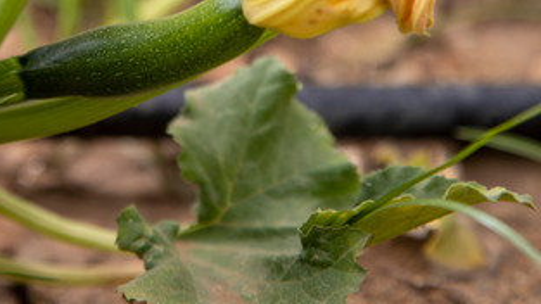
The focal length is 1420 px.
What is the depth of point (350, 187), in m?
0.650
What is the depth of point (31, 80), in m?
0.587
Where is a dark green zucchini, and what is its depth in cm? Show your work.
Location: (140, 52)
Edges: (21, 80), (261, 28)
Size in the image = sqrt((261 - 21)^2 + (80 - 28)^2) = 246 px
True size: about 9.8 cm
Distance from the camera = focal length * true size / size in the image = 1420 * 9.8 / 246 = 56.6 cm
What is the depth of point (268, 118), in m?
0.676
